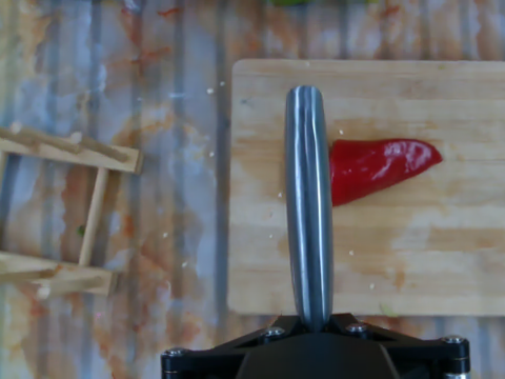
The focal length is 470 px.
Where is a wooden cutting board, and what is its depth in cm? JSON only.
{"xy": [468, 242], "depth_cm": 43.4}
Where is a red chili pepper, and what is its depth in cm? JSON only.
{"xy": [372, 164], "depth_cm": 42.2}
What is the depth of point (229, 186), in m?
0.451
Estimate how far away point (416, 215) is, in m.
0.435
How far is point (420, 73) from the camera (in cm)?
45.1
